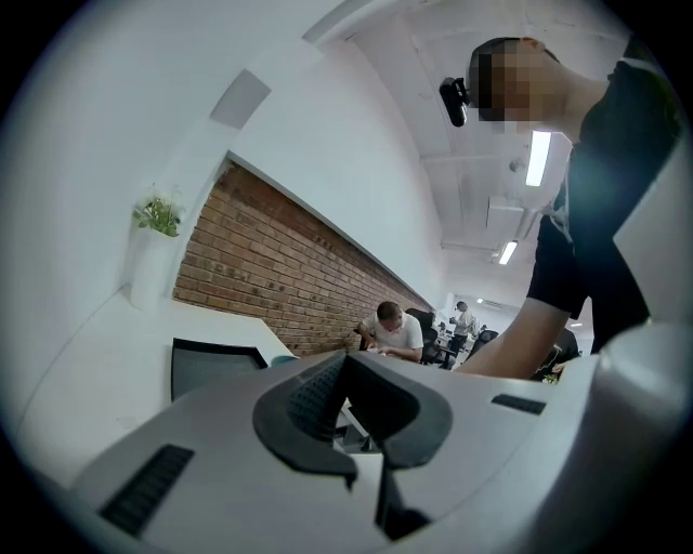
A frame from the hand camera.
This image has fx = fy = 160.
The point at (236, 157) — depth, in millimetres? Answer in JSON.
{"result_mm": 540}
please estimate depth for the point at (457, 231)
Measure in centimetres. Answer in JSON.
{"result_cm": 307.5}
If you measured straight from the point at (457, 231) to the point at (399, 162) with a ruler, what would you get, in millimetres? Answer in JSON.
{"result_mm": 2476}
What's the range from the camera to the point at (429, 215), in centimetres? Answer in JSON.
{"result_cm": 240.1}
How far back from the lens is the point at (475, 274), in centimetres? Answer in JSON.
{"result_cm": 391.7}
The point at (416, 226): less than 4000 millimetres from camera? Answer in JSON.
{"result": true}
